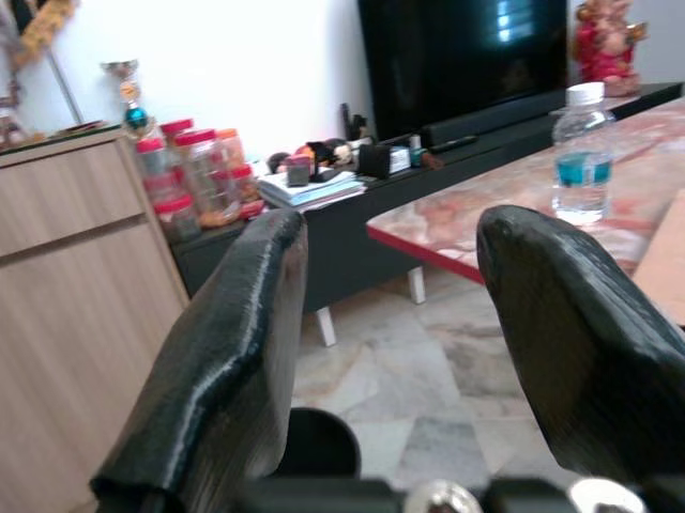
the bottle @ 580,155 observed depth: 43.5 cm.
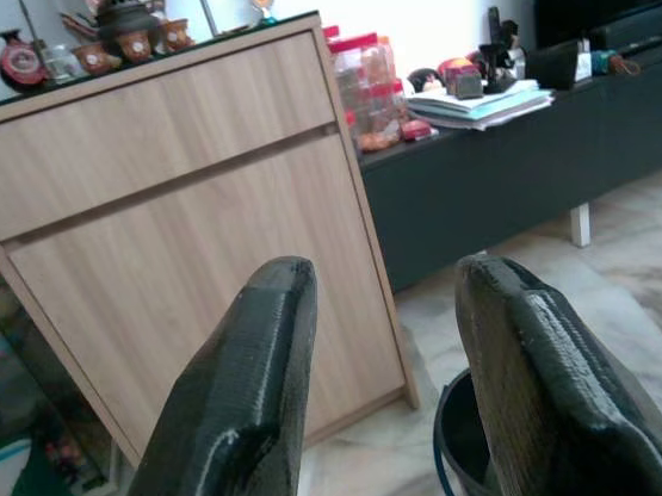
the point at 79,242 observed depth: 79.8 cm.
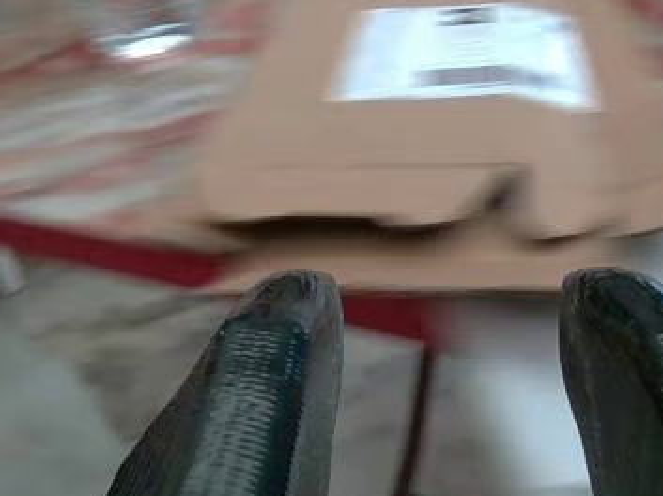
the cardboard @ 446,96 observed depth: 28.2 cm.
